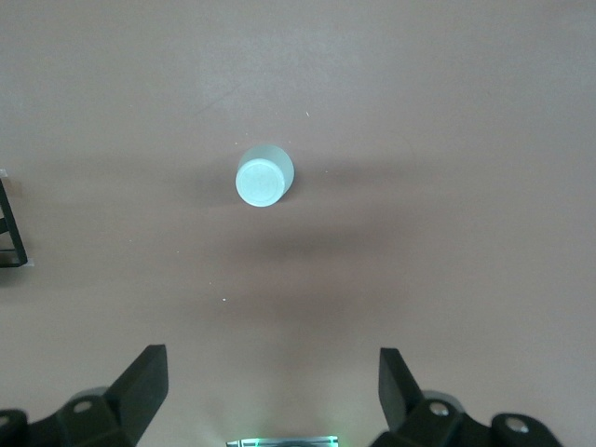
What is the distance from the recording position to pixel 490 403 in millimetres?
620

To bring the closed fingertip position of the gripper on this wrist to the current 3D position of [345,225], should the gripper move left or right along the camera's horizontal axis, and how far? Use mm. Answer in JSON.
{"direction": "right", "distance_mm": 76}

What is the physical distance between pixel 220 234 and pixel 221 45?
249mm

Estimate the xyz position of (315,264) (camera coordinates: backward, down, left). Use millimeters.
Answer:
(-536, 59, -22)

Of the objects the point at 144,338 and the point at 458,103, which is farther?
the point at 144,338

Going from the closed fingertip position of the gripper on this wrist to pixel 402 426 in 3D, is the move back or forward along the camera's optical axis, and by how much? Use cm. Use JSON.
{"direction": "back", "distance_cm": 6.3}

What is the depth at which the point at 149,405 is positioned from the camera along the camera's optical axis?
5.25 inches

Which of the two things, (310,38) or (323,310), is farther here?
(323,310)

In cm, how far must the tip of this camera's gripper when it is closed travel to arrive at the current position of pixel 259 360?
45.7

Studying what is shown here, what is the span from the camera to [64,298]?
1.803 ft

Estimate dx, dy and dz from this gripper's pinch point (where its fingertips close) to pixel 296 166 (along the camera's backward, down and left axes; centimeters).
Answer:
(-32.8, -14.0, -0.6)

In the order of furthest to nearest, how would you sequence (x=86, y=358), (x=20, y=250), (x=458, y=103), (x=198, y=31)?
1. (x=86, y=358)
2. (x=20, y=250)
3. (x=458, y=103)
4. (x=198, y=31)

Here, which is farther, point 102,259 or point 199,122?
point 102,259

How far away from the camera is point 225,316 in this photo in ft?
1.842

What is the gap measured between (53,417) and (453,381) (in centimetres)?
63.4

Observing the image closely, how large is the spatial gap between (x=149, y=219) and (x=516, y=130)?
52.0 cm

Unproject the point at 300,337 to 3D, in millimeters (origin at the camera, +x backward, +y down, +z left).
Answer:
(-575, 180, 0)

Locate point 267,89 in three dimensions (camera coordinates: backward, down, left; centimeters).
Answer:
(-46.2, -17.4, 4.2)

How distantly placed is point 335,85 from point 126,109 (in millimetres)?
274

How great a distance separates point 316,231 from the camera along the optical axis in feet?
1.707

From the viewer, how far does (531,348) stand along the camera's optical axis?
0.586 metres

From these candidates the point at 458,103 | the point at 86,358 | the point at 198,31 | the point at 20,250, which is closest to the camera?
the point at 198,31

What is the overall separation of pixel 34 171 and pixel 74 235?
0.099m

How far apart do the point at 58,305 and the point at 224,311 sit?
10.18 inches

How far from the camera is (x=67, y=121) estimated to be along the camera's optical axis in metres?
0.471

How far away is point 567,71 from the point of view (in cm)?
45.8

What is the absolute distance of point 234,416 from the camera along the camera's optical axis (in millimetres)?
622
